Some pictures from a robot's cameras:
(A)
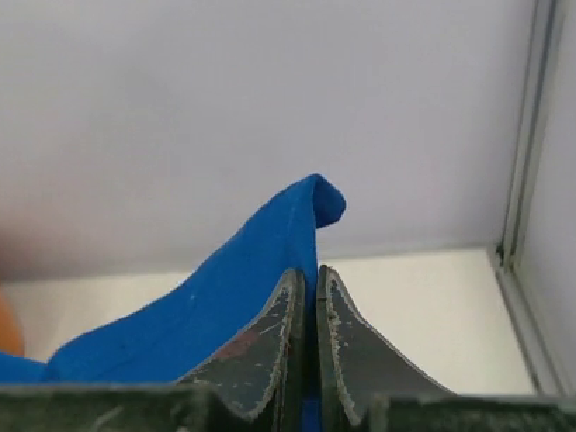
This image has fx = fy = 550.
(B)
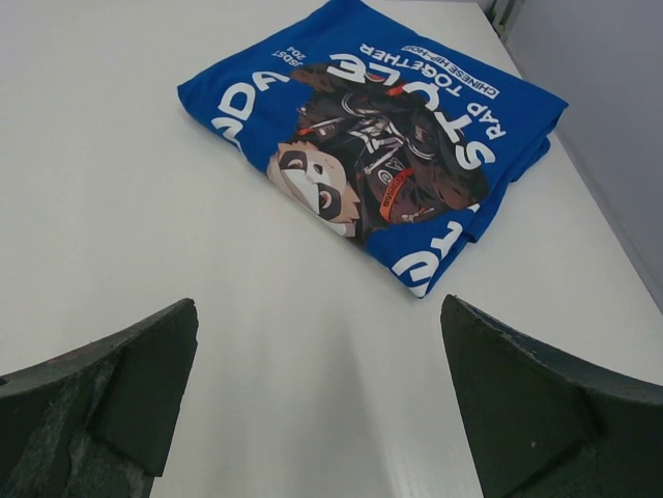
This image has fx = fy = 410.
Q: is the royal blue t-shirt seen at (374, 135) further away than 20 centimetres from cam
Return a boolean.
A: true
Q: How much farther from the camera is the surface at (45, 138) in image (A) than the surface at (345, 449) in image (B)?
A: 63.1 centimetres
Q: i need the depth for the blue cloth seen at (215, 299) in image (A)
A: 20.9 centimetres
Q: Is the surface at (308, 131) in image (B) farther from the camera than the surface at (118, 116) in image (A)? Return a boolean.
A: false
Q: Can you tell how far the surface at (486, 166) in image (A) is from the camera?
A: 84.6 centimetres
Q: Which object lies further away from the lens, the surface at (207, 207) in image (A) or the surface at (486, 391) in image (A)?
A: the surface at (207, 207) in image (A)
